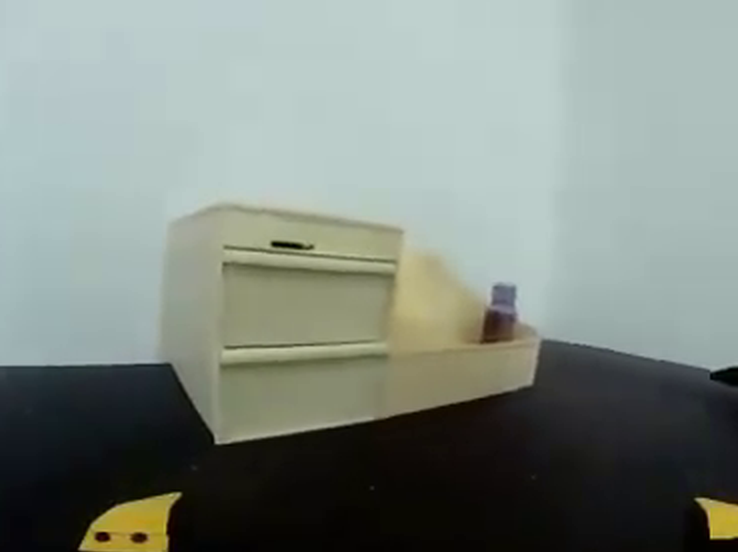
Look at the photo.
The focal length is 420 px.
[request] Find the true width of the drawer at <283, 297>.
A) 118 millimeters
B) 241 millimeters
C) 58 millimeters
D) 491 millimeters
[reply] C
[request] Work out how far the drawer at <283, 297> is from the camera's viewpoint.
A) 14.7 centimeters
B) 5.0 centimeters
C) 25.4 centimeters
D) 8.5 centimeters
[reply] C
